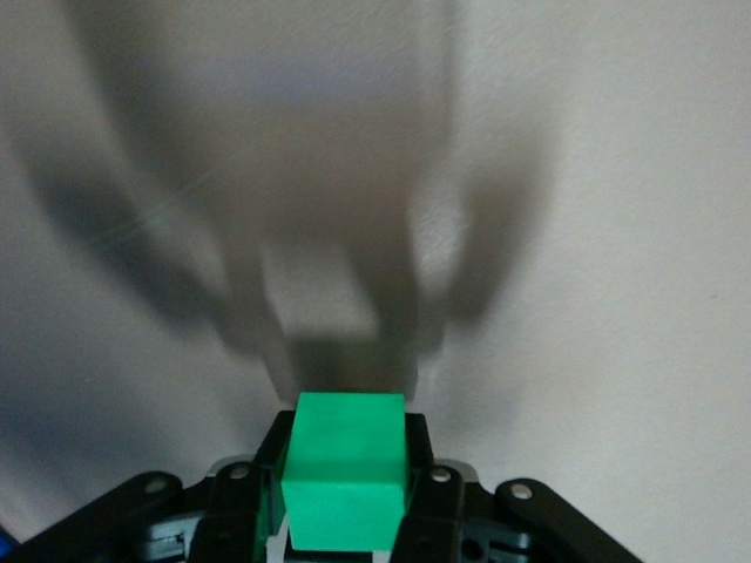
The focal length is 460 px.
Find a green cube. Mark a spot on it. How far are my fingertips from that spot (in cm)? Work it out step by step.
Where the fingertips would meet: at (350, 458), depth: about 16.4 cm
Green cube: at (345, 468), depth: about 12.3 cm
Ahead = object depth - fingertip depth = 12.3 - 16.4 = -4.1 cm
Right of the fingertips: about 0.1 cm
Down from the fingertips: about -1.3 cm
Total distance = sqrt(ahead^2 + right^2 + down^2) = sqrt((-4.1)^2 + 0.1^2 + (-1.3)^2) = 4.3 cm
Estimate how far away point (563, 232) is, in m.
0.128
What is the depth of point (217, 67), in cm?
10.7
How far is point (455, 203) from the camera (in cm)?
12.5
